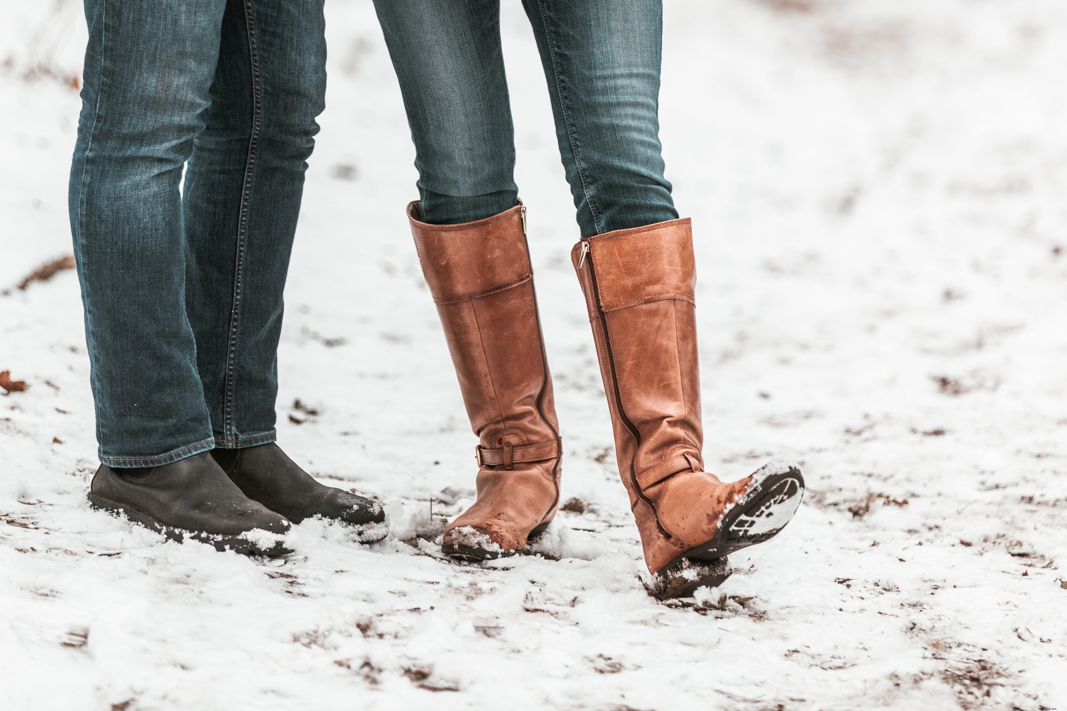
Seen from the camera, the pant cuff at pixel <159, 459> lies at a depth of 1.50 metres.
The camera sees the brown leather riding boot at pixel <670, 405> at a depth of 1.50 metres.
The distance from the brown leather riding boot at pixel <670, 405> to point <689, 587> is 0.21 metres.
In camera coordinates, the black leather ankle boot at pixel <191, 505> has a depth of 1.49 metres.
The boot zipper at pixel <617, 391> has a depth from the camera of 1.52 metres.
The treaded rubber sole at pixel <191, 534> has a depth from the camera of 1.49 metres.
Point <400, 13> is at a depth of 1.55 metres.
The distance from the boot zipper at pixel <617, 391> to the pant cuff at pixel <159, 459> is 0.55 metres.
